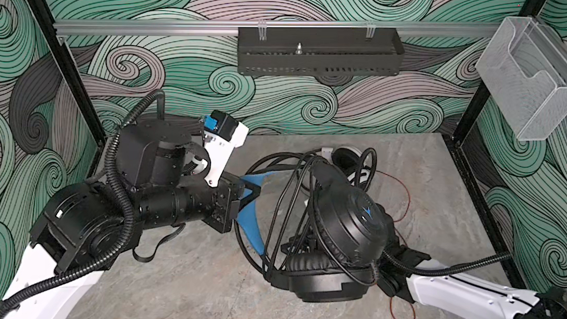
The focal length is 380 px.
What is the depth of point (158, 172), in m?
0.40
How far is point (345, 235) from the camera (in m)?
0.39
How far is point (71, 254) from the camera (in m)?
0.35
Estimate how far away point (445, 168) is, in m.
1.18
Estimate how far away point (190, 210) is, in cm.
45.7
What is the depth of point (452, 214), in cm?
106.1
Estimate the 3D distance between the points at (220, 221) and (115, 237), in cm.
14.2
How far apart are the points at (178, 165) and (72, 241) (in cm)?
12.5
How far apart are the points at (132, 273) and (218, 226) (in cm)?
56.1
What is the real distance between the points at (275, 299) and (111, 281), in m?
0.40
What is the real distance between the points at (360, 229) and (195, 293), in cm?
61.9
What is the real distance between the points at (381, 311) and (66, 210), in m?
0.76
